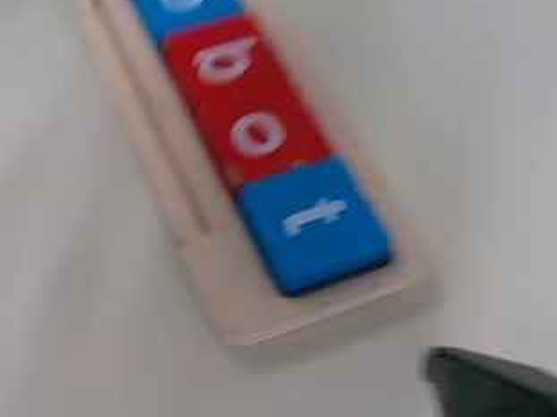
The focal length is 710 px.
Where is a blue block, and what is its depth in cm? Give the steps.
Position in the image: (316, 228)
Endpoints: (259, 244), (370, 205)
Apparent size = sqrt((370 - 259)^2 + (244 - 205)^2) = 118 px
Actual size: about 3.1 cm
Depth = focal length * actual size / apparent size = 710 * 3.1 / 118 = 18.7 cm
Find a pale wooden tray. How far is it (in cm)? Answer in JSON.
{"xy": [248, 308], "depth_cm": 18.4}
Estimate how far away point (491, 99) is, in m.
0.207
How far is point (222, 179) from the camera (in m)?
0.196
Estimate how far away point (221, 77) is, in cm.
20.5
